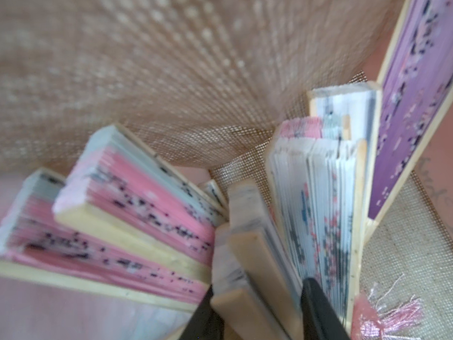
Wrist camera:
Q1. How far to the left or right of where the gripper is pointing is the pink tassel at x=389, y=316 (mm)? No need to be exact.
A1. 99 right

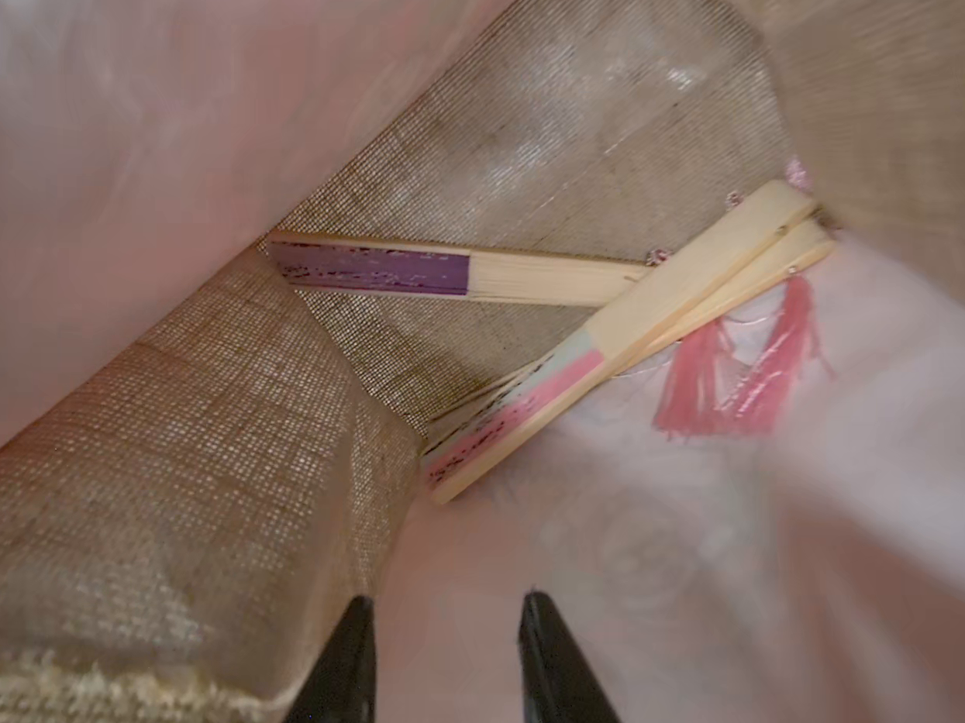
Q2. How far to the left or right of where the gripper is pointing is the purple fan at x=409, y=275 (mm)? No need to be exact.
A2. 16 left

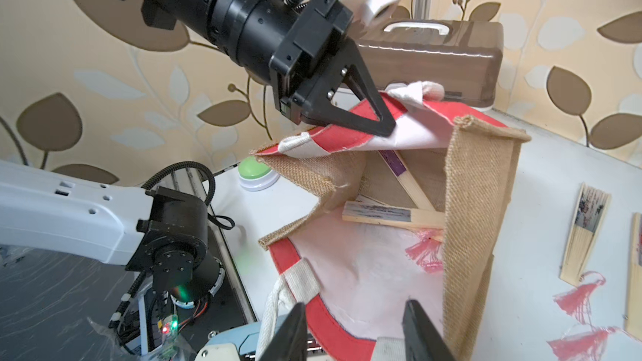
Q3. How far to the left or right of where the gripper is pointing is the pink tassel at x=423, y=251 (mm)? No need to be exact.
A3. 112 right

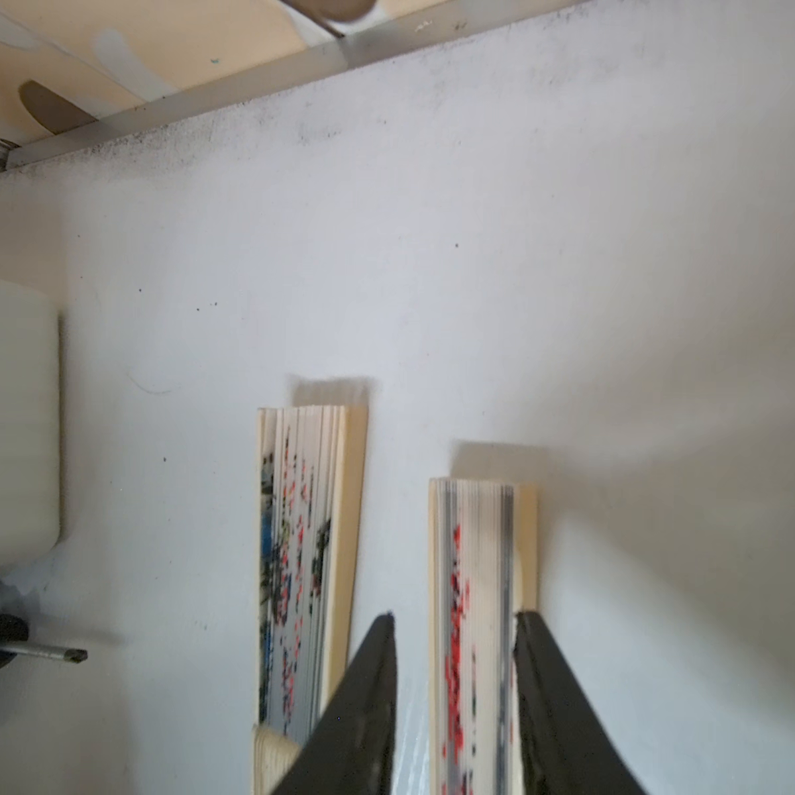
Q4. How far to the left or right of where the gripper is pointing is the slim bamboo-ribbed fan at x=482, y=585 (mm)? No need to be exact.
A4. 9 right

